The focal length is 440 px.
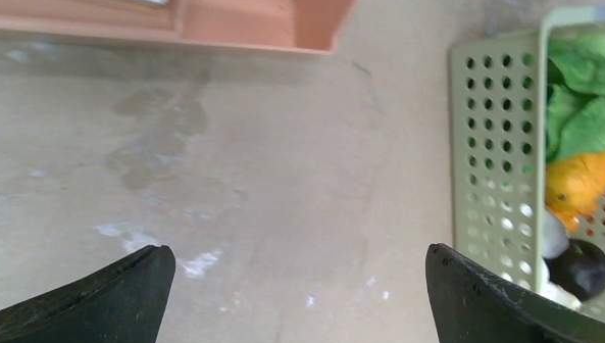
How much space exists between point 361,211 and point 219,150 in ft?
0.380

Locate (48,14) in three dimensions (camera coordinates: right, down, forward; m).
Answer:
(-0.096, -0.059, 0.169)

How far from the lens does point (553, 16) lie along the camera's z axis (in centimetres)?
26.7

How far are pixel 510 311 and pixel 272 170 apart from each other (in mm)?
199

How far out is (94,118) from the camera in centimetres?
21.7

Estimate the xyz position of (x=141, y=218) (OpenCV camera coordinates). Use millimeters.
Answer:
(-85, 25, 236)

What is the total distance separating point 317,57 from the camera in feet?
0.911

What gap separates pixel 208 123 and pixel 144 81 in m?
0.040

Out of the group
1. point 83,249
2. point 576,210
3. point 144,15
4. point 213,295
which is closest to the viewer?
point 144,15

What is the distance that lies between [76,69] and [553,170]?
378 millimetres

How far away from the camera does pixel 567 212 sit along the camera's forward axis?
0.411 m

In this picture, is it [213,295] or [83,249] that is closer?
[83,249]

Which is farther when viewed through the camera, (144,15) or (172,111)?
(172,111)

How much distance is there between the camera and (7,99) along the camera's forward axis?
0.198 m

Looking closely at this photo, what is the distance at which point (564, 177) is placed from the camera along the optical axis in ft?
1.243

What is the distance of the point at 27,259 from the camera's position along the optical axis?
21.1 cm

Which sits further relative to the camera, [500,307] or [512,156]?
[512,156]

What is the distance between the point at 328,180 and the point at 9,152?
176 millimetres

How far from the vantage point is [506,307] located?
0.285 ft

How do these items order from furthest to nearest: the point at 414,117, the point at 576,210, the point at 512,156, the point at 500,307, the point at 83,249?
the point at 576,210 > the point at 414,117 > the point at 512,156 > the point at 83,249 > the point at 500,307

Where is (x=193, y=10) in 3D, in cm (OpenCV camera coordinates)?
(-5.6, -8.3, 22.9)

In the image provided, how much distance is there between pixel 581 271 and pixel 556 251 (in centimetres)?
6.0

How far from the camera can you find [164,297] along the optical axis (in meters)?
0.142
